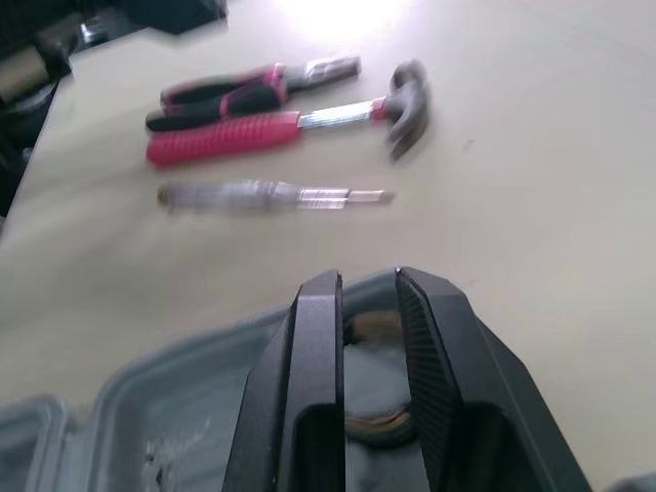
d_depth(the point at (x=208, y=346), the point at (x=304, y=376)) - 8.5 cm.
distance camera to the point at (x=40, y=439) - 14.7 cm.
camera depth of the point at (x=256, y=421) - 6.0 cm.
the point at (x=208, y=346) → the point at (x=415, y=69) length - 22.8 cm.
